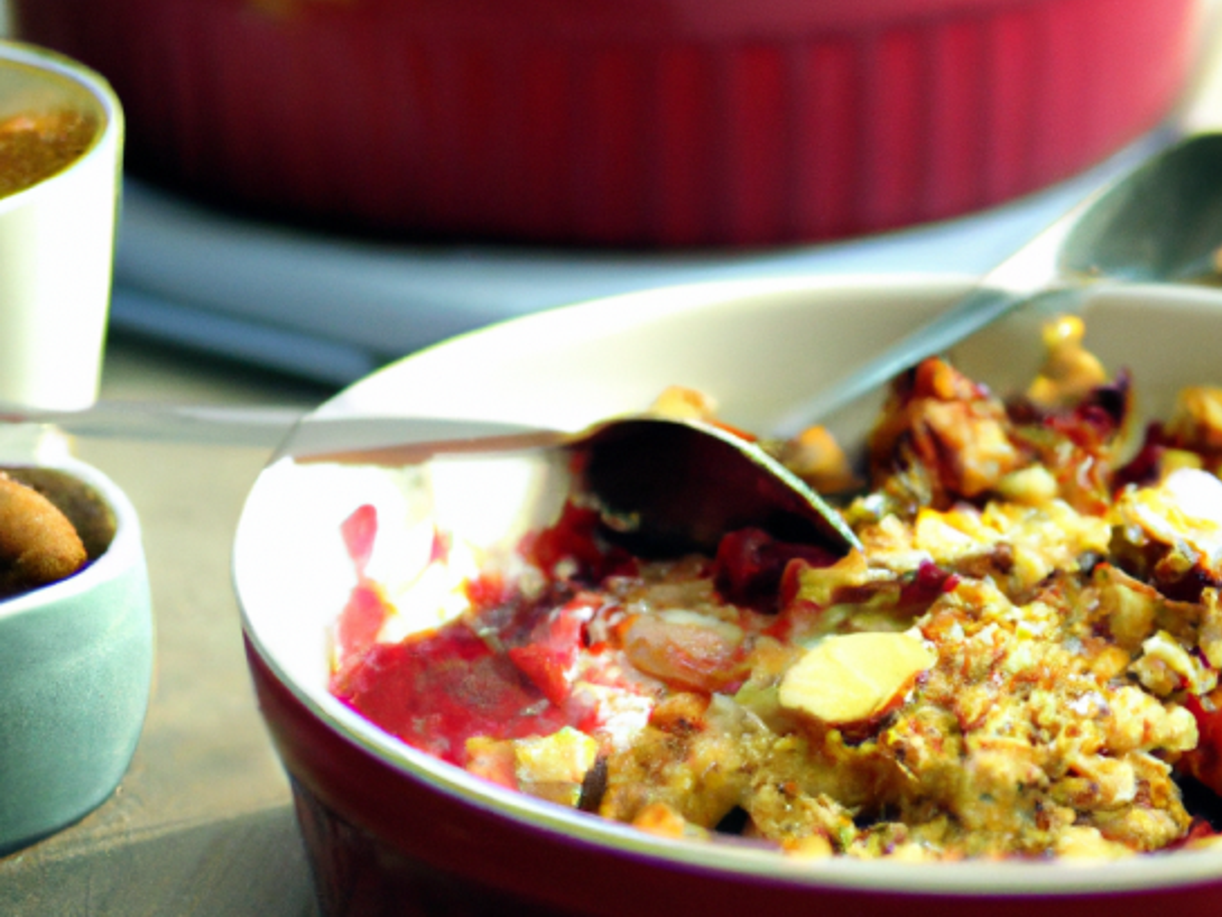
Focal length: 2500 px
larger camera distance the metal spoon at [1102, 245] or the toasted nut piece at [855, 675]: the metal spoon
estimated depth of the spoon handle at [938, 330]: 415 mm
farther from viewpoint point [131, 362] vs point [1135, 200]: point [131, 362]
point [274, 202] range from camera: 566 mm
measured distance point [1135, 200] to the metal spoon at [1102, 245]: 14 mm
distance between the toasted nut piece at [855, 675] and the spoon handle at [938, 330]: 88 mm
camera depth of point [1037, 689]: 343 mm
